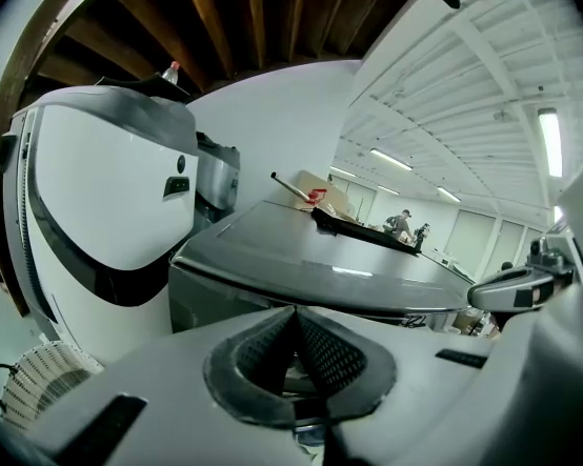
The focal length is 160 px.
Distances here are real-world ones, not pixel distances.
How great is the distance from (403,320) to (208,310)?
0.562 feet

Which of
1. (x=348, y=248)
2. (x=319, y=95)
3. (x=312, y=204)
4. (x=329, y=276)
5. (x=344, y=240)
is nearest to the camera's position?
(x=329, y=276)

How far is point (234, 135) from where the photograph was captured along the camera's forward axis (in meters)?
1.247

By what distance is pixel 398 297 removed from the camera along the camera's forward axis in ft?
0.443

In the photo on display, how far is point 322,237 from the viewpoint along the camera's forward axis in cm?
30.2

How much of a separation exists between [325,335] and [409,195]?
606.7 cm

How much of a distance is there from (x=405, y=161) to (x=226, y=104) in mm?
3949

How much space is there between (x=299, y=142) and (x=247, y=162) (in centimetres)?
51.2

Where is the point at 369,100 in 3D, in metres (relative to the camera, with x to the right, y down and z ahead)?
(1.139, -1.935, 1.756)

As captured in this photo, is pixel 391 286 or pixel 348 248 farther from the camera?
pixel 348 248

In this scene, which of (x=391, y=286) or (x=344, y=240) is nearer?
(x=391, y=286)

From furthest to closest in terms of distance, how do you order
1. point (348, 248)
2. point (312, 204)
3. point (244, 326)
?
point (312, 204), point (348, 248), point (244, 326)

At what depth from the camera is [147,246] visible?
310mm

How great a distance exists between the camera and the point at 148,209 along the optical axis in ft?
0.966

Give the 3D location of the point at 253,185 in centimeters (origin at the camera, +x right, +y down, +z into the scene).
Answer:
(-36.2, -44.5, 143.5)

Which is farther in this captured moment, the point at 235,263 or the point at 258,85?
the point at 258,85

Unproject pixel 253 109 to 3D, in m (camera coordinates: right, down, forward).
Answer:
(-0.347, -1.098, 1.182)

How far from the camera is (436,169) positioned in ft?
9.329

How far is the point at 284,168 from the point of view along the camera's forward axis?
1.419m

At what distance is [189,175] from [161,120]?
0.713ft

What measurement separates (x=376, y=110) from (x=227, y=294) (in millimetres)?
3017

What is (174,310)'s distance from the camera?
0.113 m

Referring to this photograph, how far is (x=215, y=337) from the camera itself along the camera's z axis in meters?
0.063
